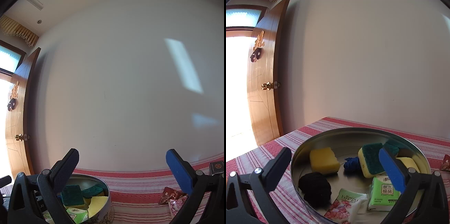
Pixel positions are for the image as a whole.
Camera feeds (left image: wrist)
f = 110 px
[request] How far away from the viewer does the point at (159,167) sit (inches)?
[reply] 16.3 in
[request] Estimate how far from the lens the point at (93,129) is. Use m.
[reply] 0.562 m
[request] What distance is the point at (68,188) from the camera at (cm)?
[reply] 20.4 cm
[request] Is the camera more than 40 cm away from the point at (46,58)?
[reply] yes
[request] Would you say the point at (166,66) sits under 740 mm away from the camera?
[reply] yes
